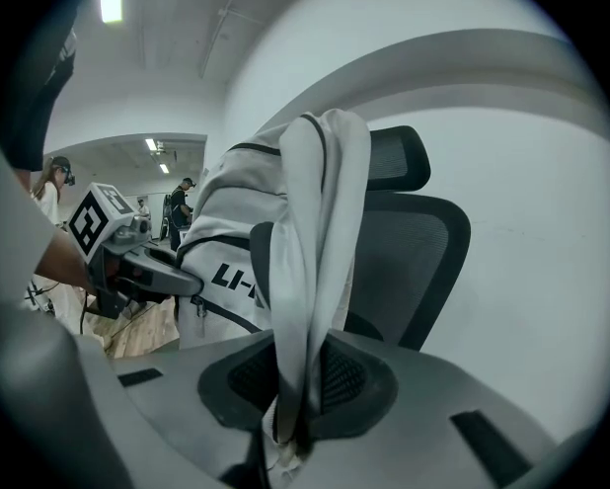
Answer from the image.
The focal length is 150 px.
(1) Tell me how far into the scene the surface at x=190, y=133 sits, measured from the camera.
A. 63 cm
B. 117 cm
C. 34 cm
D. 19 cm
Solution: B
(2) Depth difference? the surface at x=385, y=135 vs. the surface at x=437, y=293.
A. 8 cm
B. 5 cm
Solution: B
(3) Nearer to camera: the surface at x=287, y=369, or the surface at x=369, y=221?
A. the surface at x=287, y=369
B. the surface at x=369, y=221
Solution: A
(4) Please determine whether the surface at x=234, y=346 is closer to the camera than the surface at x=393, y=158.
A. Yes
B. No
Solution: A
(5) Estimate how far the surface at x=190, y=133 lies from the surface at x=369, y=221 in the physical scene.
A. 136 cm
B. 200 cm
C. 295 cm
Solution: B
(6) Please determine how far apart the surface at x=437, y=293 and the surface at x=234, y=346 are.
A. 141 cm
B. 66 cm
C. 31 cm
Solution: C
